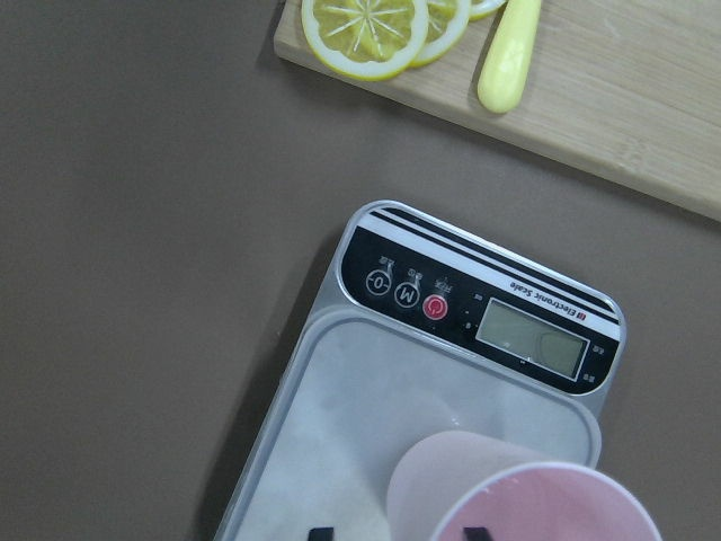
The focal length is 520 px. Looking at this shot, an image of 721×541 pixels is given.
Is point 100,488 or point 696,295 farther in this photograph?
point 696,295

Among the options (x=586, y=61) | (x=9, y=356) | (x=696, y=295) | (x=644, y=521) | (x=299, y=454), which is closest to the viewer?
(x=644, y=521)

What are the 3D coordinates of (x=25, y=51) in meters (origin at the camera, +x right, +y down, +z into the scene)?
(-0.158, -0.105, 0.245)

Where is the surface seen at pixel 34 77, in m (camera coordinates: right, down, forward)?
(-0.154, -0.093, 0.246)

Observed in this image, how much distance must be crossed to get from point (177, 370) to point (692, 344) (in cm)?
26.9

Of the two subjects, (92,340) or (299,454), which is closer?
(299,454)

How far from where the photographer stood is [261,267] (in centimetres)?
25.5

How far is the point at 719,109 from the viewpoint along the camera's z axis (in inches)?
10.74

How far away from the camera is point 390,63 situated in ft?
0.80

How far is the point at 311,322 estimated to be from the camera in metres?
0.23

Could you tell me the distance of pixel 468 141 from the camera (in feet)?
0.89

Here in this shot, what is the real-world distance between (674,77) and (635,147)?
0.04 m

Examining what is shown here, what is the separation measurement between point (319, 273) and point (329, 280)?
0.02 meters

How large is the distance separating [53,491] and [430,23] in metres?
0.28

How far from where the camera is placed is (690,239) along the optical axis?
285 millimetres

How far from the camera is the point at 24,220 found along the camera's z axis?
0.795ft

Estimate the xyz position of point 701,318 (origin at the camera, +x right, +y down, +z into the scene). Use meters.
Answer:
(0.185, 0.024, 0.284)

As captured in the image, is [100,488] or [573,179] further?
[573,179]

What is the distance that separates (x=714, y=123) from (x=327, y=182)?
0.20 m

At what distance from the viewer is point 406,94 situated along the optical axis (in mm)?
255

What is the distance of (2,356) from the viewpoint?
0.24 m

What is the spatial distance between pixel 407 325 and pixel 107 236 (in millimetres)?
147

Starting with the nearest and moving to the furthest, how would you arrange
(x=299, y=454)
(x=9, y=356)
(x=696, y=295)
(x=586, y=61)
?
(x=299, y=454) → (x=9, y=356) → (x=586, y=61) → (x=696, y=295)
